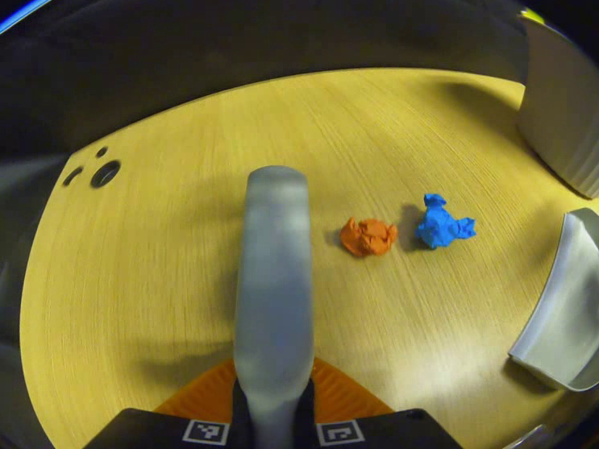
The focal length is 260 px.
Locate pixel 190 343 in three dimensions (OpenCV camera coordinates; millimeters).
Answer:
(-73, 92, 147)

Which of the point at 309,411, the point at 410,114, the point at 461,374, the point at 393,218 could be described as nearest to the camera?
the point at 309,411

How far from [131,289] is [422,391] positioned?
9.16 inches

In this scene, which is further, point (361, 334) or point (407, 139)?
point (407, 139)

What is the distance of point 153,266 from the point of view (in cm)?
17.9

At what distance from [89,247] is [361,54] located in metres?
0.471

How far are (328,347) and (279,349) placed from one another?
61 millimetres

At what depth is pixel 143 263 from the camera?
181mm

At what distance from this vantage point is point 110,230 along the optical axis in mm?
202

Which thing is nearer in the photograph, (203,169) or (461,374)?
(461,374)

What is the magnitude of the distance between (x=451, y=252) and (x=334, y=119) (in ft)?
0.632

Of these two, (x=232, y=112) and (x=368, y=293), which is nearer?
(x=368, y=293)

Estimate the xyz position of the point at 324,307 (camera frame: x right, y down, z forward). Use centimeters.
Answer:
(1.7, 6.0, 15.6)

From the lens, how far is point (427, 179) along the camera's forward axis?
0.211m

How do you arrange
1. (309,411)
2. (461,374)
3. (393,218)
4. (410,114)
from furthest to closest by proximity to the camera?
(410,114), (393,218), (461,374), (309,411)

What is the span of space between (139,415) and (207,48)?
39.6 cm

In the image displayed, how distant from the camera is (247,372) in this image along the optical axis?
91 mm

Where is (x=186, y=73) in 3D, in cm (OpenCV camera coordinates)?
(-14.5, -24.1, 27.4)

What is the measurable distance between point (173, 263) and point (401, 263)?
16.9cm

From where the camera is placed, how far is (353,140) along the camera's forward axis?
0.240 metres

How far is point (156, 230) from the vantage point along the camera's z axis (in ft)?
0.645

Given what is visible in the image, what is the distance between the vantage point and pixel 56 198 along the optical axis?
0.247 meters

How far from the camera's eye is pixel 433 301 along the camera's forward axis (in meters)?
0.152
